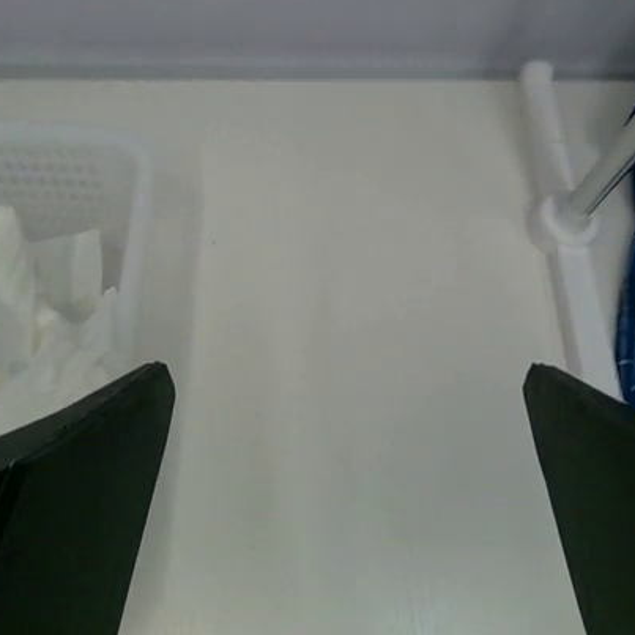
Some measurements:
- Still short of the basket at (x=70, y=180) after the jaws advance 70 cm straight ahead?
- no
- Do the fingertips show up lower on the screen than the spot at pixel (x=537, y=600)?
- no
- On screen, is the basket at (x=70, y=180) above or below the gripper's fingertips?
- above
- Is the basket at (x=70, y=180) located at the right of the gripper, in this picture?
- no
